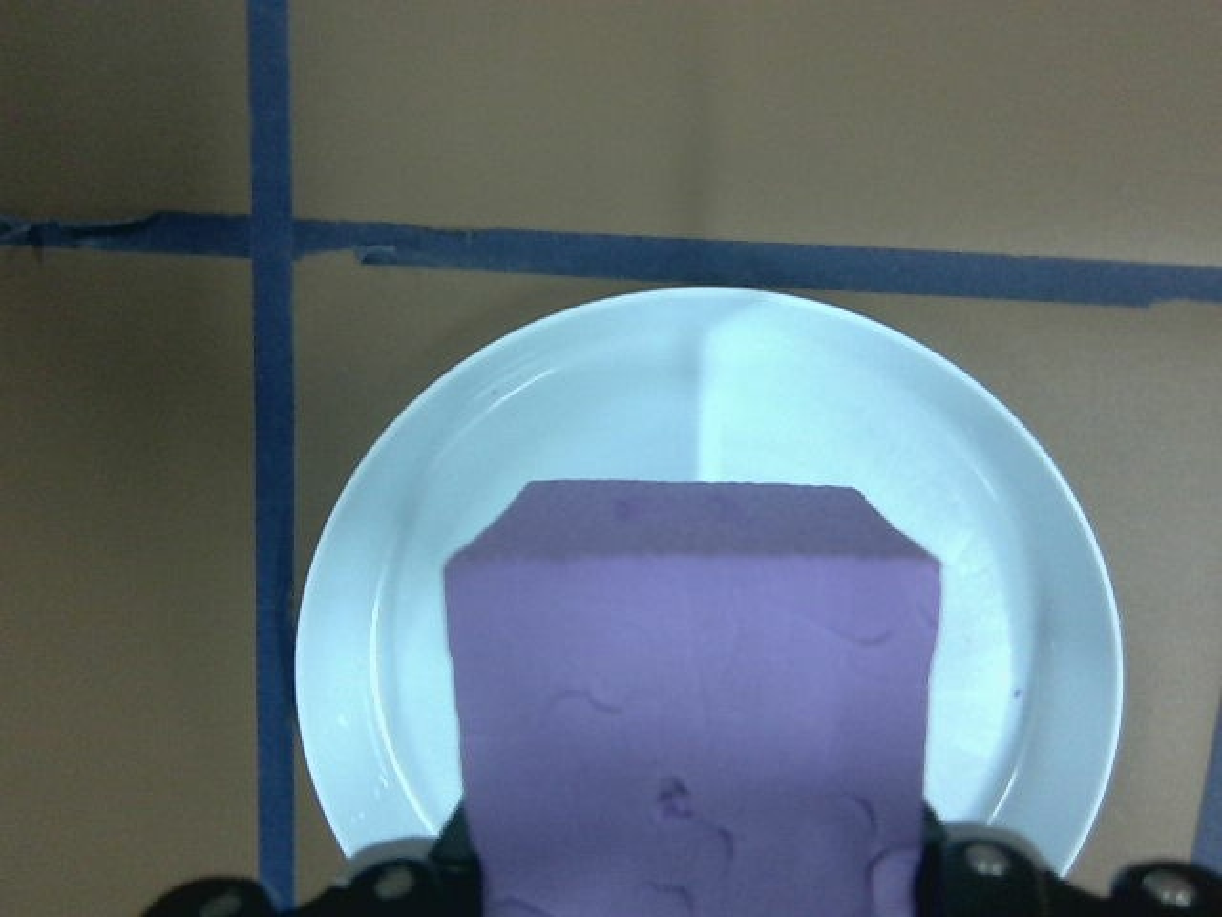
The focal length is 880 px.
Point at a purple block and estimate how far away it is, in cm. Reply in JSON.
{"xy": [694, 660], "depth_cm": 10.2}
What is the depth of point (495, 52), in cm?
19.8
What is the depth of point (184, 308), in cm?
21.3
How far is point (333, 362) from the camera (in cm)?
21.3
